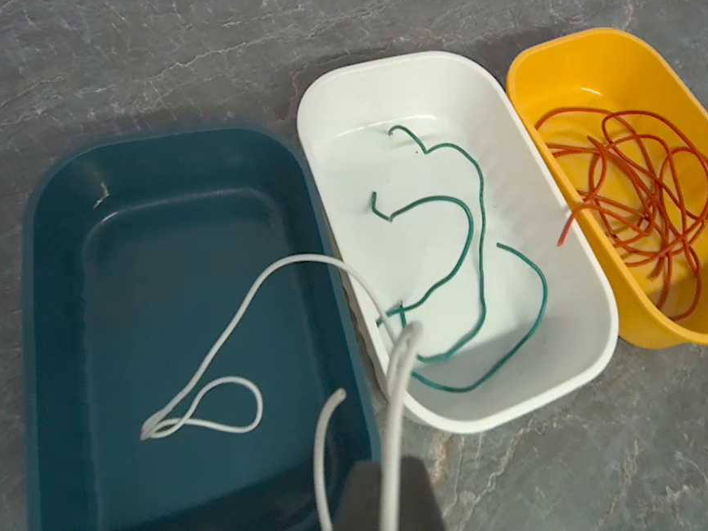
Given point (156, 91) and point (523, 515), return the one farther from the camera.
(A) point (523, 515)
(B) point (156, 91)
(B)
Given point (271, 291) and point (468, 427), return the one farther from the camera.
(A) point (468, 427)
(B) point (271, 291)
(B)
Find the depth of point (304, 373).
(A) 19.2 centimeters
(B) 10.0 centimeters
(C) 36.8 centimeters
(C)
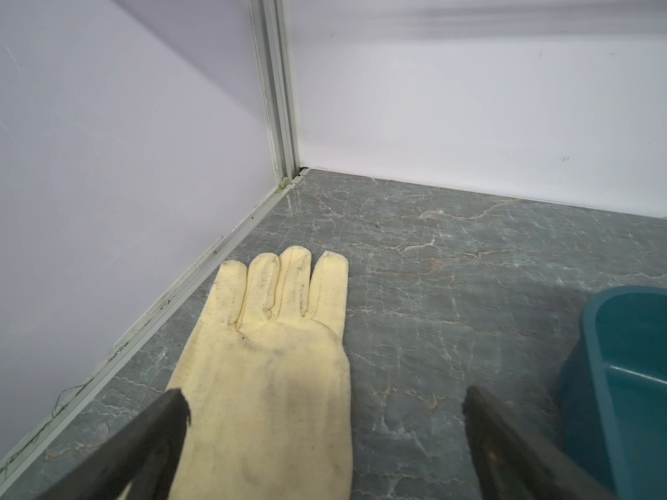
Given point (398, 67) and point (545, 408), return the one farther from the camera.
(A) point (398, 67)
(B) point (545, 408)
(A)
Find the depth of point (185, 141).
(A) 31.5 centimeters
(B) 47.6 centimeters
(A)
